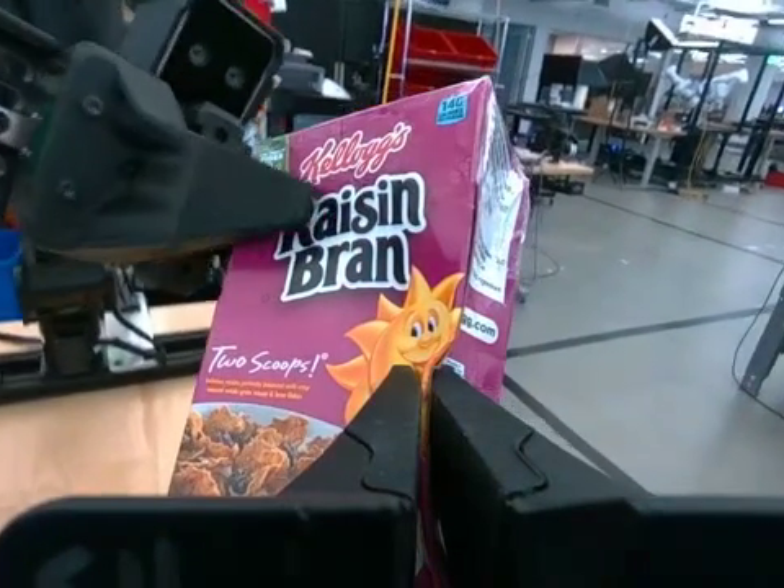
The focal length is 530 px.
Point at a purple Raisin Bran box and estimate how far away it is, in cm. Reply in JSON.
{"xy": [371, 293], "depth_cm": 11.6}
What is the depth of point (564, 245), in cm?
408.9
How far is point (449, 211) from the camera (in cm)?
11.1
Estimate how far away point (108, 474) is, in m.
0.455
